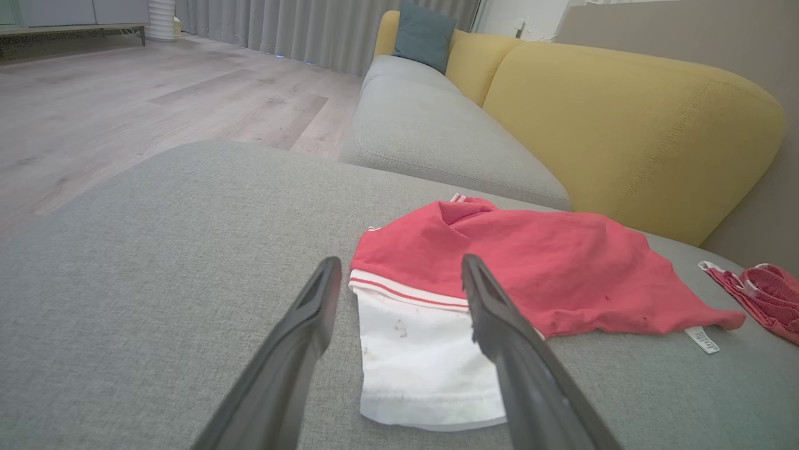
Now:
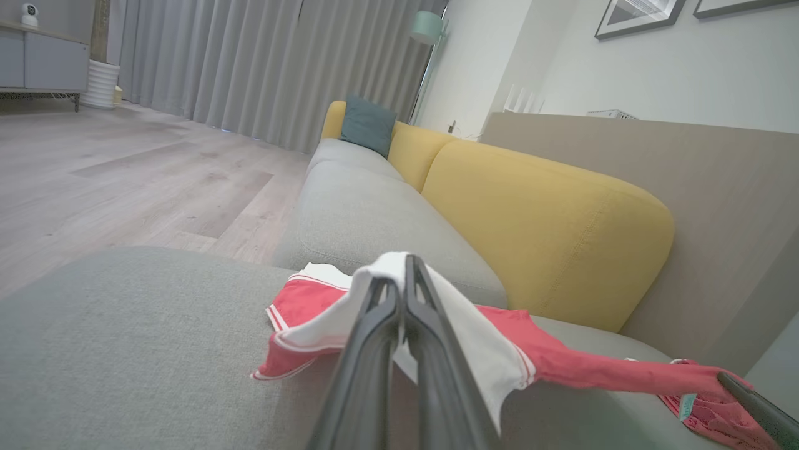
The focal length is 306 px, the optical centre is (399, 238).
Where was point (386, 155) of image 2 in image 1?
[443, 70]
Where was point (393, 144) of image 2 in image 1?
[451, 57]
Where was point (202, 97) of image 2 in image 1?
[254, 22]
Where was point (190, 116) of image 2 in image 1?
[245, 43]
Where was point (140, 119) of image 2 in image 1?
[200, 50]
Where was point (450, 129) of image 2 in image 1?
[519, 33]
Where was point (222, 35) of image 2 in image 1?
out of view
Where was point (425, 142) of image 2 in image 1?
[488, 49]
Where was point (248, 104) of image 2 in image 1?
[298, 24]
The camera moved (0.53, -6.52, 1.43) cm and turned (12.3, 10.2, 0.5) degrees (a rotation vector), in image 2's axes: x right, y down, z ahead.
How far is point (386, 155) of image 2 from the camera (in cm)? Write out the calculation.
Match in image 1: (443, 70)
Lens distortion: small
Without the rotation = (443, 70) rotated by (-12.3, -10.2, -0.5) degrees = (386, 149)
Parallax in y = 149 - 155 = -6 px, too small to triangulate
Depth by eye ≈ 278.0 cm
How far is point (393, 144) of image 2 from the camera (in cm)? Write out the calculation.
Match in image 1: (451, 57)
Lens distortion: small
Without the rotation = (451, 57) rotated by (-12.3, -10.2, -0.5) degrees = (392, 138)
Parallax in y = 138 - 144 = -6 px, too small to triangulate
Depth by eye ≈ 270.8 cm
